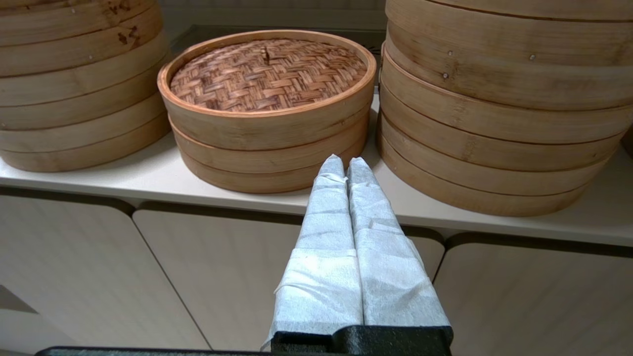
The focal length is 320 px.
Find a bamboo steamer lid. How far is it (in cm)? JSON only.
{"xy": [264, 89], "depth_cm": 36.4}
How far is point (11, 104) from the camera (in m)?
0.379
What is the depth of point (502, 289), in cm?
41.3
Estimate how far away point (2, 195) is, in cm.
47.2
